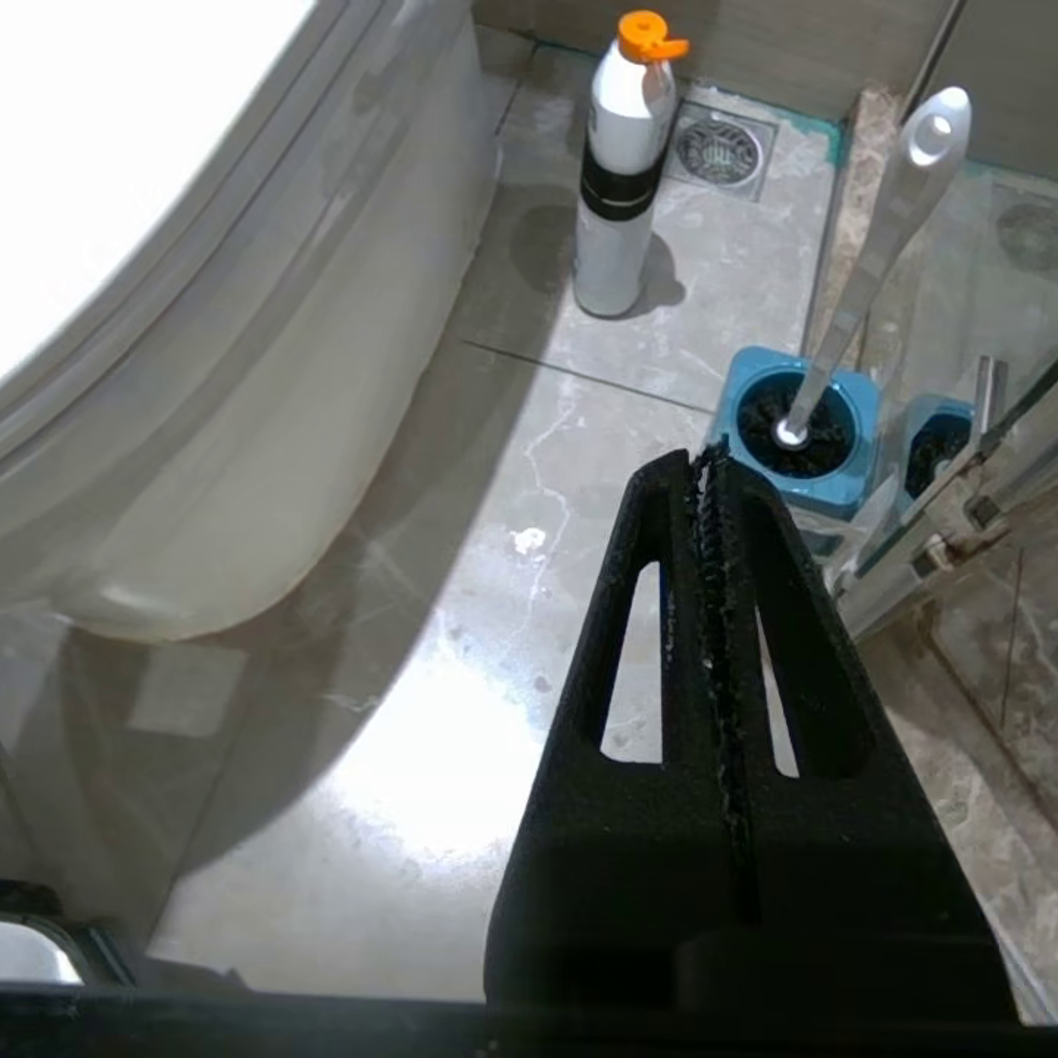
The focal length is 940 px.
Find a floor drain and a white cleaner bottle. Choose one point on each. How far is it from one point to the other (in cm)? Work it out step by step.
Floor drain: at (720, 156), depth ≈ 89.6 cm
White cleaner bottle: at (635, 85), depth ≈ 60.4 cm
Gap across the image ≈ 11.7 cm
Depth gap = 89.6 - 60.4 = 29.2 cm
Straight-line distance = sqrt(gap across the image^2 + depth gap^2) = sqrt(11.7^2 + 29.2^2) = 31.5 cm
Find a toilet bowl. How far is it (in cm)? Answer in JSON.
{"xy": [66, 259], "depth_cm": 30.6}
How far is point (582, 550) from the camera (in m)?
0.742
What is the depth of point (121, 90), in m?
0.331
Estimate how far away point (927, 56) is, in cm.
81.7
